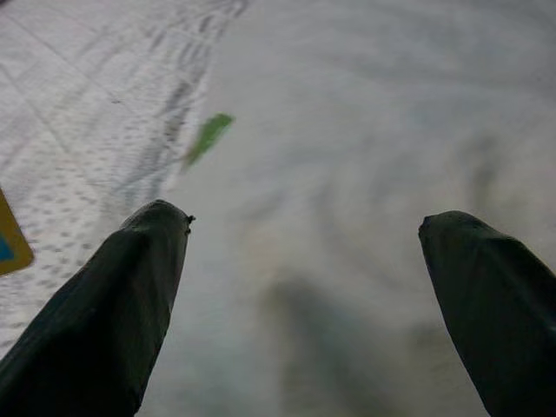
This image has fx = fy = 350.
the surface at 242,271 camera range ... 13.7 cm
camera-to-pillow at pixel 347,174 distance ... 13.1 cm
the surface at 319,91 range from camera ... 15.8 cm
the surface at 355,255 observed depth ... 11.8 cm
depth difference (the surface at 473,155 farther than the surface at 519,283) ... 5.0 cm
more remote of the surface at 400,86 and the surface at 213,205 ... the surface at 213,205
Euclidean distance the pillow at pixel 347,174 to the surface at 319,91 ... 4.8 cm
